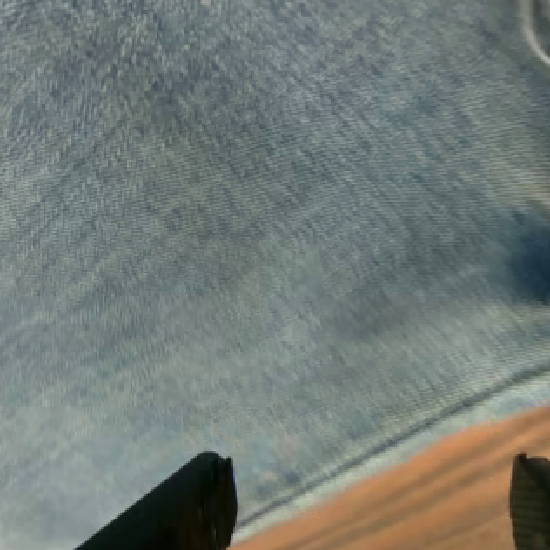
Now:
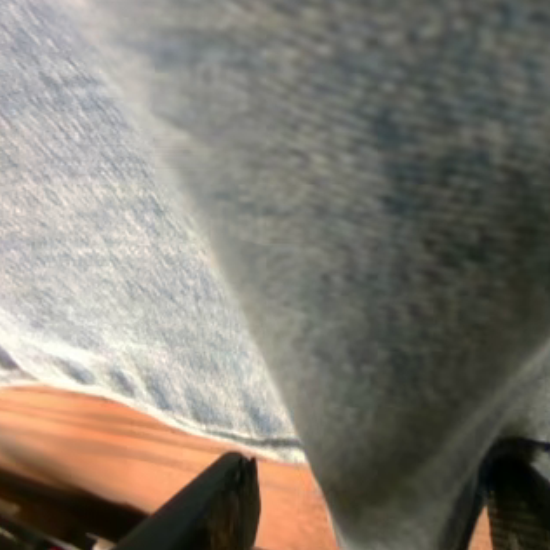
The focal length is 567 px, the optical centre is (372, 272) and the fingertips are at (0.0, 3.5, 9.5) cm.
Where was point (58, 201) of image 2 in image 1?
[26, 424]
